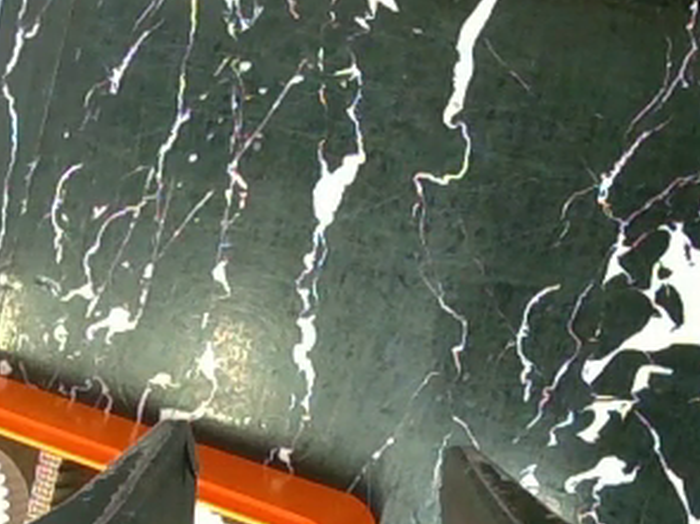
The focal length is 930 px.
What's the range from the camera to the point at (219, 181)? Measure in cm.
Close to 35.2 centimeters.

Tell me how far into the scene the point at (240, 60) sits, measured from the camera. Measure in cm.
I'd say 35.4 centimeters.

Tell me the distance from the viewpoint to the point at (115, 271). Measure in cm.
Estimated at 36.2 centimeters.

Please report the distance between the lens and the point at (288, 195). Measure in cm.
Its depth is about 34.4 centimeters.

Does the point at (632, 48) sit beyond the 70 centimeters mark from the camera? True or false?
False.

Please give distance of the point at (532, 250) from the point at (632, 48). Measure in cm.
Close to 7.3 centimeters.

